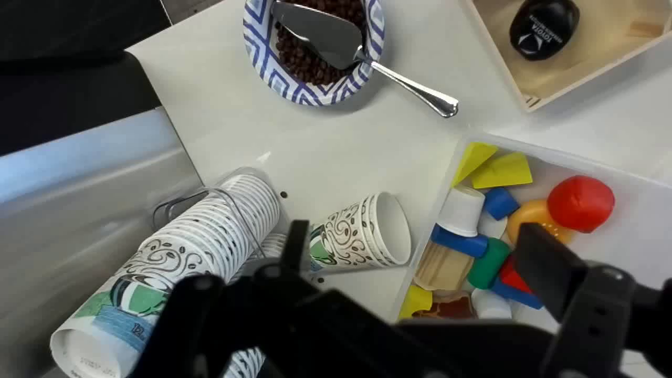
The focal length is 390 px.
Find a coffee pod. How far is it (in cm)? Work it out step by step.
Location: (462, 211)
Opposite edges: (454, 233), (472, 189)
Size in pixels = sqrt((472 - 454)^2 + (233 - 189)^2) = 48 px
Physical size ≈ 5.4 cm
Distance from the camera = focal length * physical size / size in pixels = 390 * 5.4 / 48 = 43.9 cm
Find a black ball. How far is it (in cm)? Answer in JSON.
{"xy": [543, 27], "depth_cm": 34.0}
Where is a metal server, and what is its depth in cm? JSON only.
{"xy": [321, 34], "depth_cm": 40.6}
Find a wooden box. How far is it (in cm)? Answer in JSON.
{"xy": [612, 44], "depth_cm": 36.9}
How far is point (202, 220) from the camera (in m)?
0.41
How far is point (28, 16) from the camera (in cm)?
150.7
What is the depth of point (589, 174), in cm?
42.1
